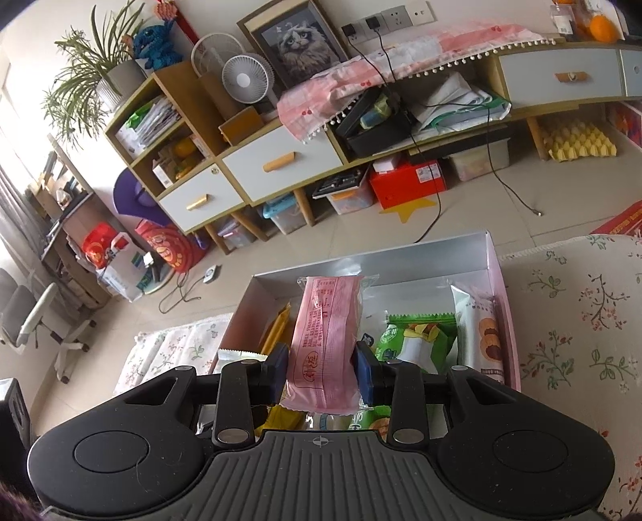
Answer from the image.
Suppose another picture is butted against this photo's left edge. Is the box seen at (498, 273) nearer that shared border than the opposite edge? No.
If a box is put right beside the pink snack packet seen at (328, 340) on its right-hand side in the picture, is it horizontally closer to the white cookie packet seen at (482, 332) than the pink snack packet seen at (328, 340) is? Yes.
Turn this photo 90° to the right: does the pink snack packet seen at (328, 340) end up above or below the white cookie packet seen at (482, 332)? Above.
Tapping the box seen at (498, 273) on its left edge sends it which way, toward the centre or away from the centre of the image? Away from the centre.
